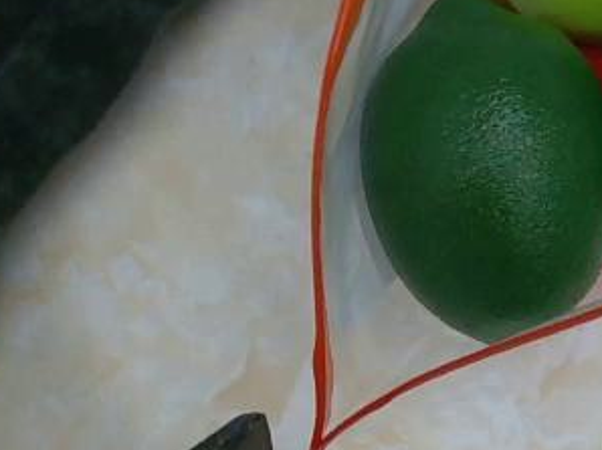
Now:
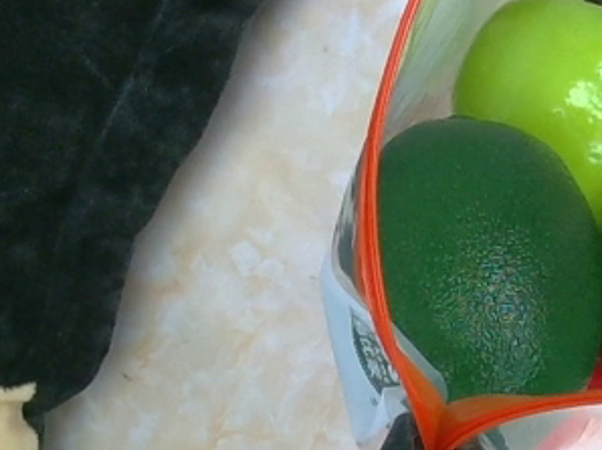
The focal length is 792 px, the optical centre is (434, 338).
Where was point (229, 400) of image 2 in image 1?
[79, 432]
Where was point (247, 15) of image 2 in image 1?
[169, 5]
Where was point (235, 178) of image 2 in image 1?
[127, 183]
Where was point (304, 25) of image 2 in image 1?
[231, 31]
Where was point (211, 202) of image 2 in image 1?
[94, 206]
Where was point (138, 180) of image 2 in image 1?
[9, 165]
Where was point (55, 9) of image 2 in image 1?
out of view
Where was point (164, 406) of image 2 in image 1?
[0, 430]
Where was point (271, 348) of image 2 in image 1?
[139, 379]
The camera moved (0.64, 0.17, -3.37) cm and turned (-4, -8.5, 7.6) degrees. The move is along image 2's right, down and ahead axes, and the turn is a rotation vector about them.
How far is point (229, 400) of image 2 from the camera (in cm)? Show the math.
Same point in image 1: (79, 432)
Lens distortion: small
With the camera's turn undone = (79, 432) rotated by (4, 8.5, -7.6) degrees = (225, 409)
Parallax in y = 409 - 400 = 9 px, too small to triangulate
Depth ~ 39.3 cm
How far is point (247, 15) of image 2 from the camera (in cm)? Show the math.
Same point in image 1: (169, 5)
Lens distortion: small
With the camera's turn undone = (169, 5) rotated by (4, 8.5, -7.6) degrees = (244, -16)
Parallax in y = -16 - 15 = -31 px
Pixels from centre = -16 - 338 = -354 px
Depth = (focal length * move down - pixels from centre * move ahead) / parallax = (792 * 0.17 - (-354) * (-3.37)) / (-31) = (134.64 - 1192.98) / (-31) = -1058.34 / (-31) = 34.1 cm
